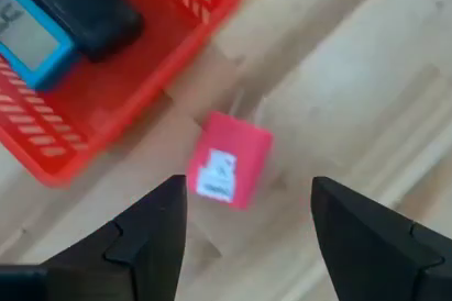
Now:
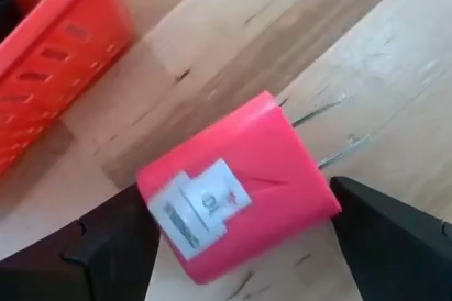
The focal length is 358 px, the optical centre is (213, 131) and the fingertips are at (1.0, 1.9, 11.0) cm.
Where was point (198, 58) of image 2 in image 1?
[247, 50]
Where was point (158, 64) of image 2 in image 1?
[222, 55]
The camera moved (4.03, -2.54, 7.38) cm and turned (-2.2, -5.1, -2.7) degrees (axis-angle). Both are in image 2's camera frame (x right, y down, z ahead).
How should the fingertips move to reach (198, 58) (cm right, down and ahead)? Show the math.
Same point in image 1: (247, 50)
Lens distortion: small
With the camera's turn undone = (247, 50) rotated by (2.2, 5.1, 2.7) degrees = (284, 37)
Shift in x = 284 - 198 = 86 px
Pixels from centre = 284 - 213 = 71 px
Depth = (focal length · move right - pixels from centre · move ahead) / shift = (358 · 4.03 - 71 · 7.38) / 86 = (1442.74 - 523.98) / 86 = 918.76 / 86 = 10.7 cm
Right of the camera = (x - centre x) · depth / focal length = (198 - 213) · 10.7 / 358 = -0.4 cm
Down from the camera = (y - centre y) · depth / focal length = (58 - 131) · 10.7 / 358 = -2.2 cm
Offset = (right, down, depth) - fingertips = (-0.4, -2.2, 10.7) - (1.0, 1.9, 11.0) = (-1.4, -4.1, -0.3) cm
If I closed now, would that point be between the fingertips? no
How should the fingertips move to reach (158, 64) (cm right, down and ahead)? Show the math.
Same point in image 1: (222, 55)
Lens distortion: small
With the camera's turn undone = (222, 55) rotated by (2.2, 5.1, 2.7) degrees = (258, 41)
Shift in x = 258 - 158 = 100 px
Pixels from centre = 258 - 213 = 45 px
Depth = (focal length · move right - pixels from centre · move ahead) / shift = (358 · 4.03 - 45 · 7.38) / 100 = (1442.74 - 332.1) / 100 = 1110.64 / 100 = 11.1 cm
Right of the camera = (x - centre x) · depth / focal length = (158 - 213) · 11.1 / 358 = -1.7 cm
Down from the camera = (y - centre y) · depth / focal length = (64 - 131) · 11.1 / 358 = -2.1 cm
Offset = (right, down, depth) - fingertips = (-1.7, -2.1, 11.1) - (1.0, 1.9, 11.0) = (-2.7, -4.0, 0.1) cm
If I closed now, would that point be between the fingertips? no
